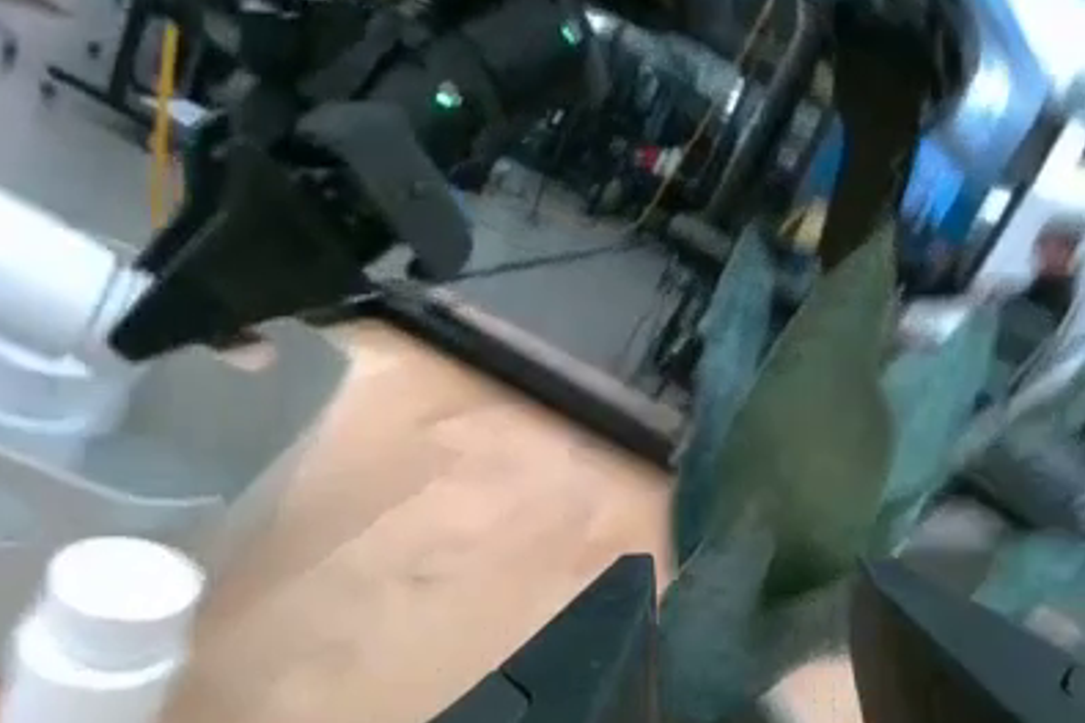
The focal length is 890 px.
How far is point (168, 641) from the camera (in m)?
0.24
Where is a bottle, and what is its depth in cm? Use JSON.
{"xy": [97, 644], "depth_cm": 22.9}
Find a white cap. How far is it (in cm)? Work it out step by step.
Position in the image: (122, 581)
Opposite edges: (102, 669), (134, 539)
Size in pixels = √((134 − 102)² + (669 − 539)²) = 134 px
Physical size ≈ 3.6 cm
Distance = focal length × physical size ÷ size in pixels = 890 × 3.6 ÷ 134 = 23.9 cm
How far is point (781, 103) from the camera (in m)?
1.32
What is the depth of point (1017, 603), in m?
0.27
